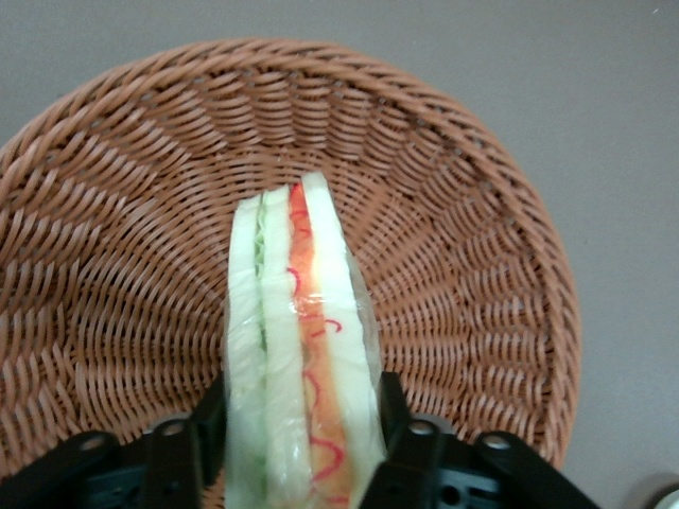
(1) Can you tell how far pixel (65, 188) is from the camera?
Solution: 18.6 centimeters
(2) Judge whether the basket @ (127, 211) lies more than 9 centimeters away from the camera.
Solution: Yes
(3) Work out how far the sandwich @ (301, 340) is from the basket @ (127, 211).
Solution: 13.0 centimeters
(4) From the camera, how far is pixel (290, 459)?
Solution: 13.3 centimeters
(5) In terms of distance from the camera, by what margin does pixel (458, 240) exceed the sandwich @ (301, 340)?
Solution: 8.3 centimeters
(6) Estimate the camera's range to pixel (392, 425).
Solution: 12.2 centimeters
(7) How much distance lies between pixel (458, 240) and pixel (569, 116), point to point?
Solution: 12.0 centimeters
